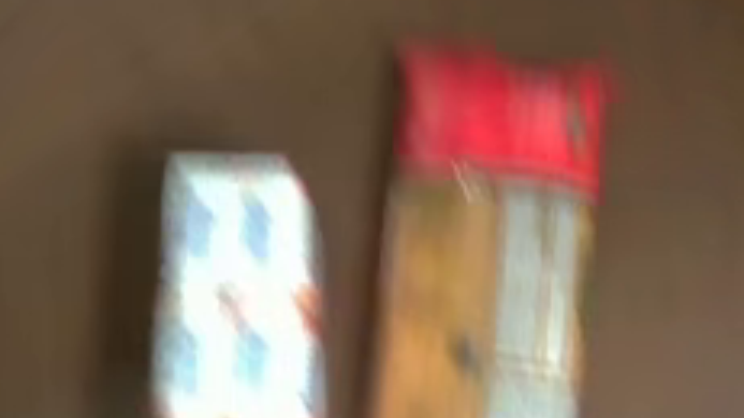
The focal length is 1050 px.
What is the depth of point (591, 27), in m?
0.500
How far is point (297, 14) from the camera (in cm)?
52.9
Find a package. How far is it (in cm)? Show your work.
Position in the image: (494, 188)
Edge pixels: (376, 390), (575, 406)
Size in the image = sqrt((575 - 376)^2 + (406 - 390)^2) = 200 px
Physical size: about 8.3 cm
Distance from the camera = focal length * physical size / size in the image = 1050 * 8.3 / 200 = 43.6 cm
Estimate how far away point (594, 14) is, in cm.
50.2
